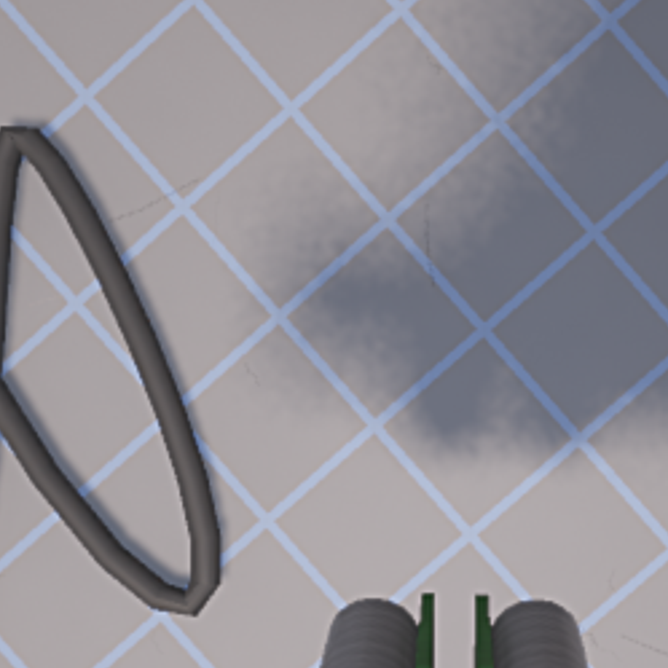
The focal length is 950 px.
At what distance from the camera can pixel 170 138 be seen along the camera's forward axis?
207mm

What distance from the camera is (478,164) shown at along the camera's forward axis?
0.647 ft

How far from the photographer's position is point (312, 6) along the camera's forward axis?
0.21m

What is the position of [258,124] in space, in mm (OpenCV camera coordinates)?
(-14, -41, 205)

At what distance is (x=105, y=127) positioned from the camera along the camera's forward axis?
0.21 meters

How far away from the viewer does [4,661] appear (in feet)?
0.66

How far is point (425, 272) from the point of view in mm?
196

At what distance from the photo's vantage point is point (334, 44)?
204mm

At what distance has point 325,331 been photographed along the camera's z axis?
0.649 ft

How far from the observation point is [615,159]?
193 millimetres
